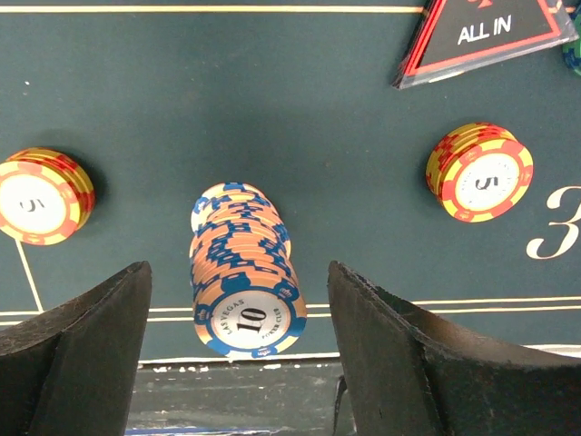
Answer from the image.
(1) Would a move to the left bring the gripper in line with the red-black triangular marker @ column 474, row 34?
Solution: no
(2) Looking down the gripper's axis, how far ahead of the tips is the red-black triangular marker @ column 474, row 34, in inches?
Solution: roughly 3 in
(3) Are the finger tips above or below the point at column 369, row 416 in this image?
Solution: above
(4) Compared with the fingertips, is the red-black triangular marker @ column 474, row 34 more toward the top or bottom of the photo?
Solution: top
